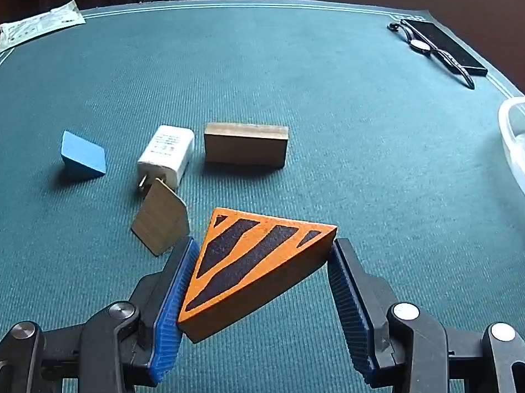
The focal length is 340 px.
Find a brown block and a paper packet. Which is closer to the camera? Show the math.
Brown block: pixel (245, 144), depth ≈ 24.1 cm
Paper packet: pixel (41, 30), depth ≈ 41.6 cm
Comparison: 24.1 < 41.6
Answer: brown block
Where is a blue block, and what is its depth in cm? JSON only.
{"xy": [83, 154], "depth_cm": 22.9}
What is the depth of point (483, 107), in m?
0.350
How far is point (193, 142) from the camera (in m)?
0.249
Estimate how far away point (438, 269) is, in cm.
19.4
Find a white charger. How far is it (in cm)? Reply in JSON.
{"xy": [166, 154], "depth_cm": 22.6}
